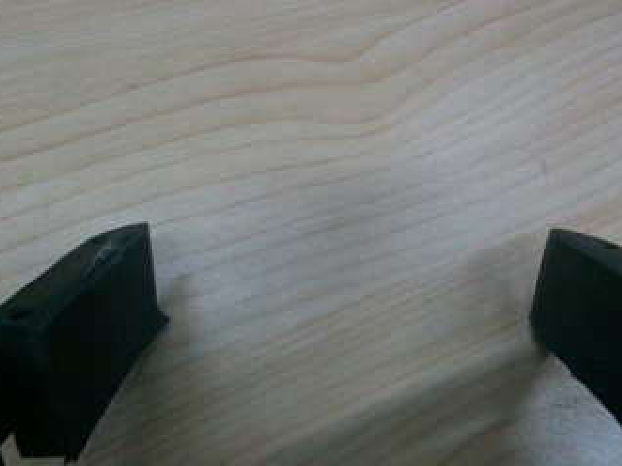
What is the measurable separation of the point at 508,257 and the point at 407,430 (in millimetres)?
49

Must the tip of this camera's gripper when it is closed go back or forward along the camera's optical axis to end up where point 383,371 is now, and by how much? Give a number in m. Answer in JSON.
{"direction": "back", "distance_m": 0.019}

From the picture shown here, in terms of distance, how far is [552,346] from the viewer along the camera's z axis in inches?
3.55

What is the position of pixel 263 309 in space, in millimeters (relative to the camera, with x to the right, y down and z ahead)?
(-11, 18, 100)

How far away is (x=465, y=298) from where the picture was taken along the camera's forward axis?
0.102 metres

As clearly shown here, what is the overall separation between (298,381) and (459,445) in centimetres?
3.6

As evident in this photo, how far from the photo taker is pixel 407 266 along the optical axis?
0.344 ft

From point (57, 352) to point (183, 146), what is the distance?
73mm

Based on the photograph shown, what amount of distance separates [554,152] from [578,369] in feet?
0.227

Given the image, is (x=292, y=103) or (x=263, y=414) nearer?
(x=263, y=414)

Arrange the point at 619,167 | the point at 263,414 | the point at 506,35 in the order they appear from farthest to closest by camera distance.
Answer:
the point at 506,35
the point at 619,167
the point at 263,414

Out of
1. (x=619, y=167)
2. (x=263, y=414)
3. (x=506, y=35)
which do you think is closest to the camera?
(x=263, y=414)

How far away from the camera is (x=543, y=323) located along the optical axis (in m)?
0.094

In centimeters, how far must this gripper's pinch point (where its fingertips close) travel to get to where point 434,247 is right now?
2.4

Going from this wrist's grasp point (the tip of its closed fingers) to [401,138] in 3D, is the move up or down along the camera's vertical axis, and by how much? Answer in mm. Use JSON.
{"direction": "up", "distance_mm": 35}

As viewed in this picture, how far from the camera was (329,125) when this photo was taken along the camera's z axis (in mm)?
123

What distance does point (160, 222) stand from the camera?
0.109 metres

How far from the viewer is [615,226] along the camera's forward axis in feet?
0.363

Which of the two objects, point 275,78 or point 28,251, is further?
point 275,78

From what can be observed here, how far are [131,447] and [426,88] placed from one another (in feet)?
0.404

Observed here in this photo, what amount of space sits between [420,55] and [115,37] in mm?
100

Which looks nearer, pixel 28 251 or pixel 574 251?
pixel 574 251

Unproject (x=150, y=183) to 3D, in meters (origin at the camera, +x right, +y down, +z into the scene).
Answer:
(-0.044, -0.013, 0.114)

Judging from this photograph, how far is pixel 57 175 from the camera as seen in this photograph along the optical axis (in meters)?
0.114

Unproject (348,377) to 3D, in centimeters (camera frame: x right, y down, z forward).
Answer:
(0.8, 3.2, 9.4)

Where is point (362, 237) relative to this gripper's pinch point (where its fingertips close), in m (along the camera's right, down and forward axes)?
(0.005, -0.006, -0.005)

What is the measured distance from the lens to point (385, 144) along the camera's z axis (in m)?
0.121
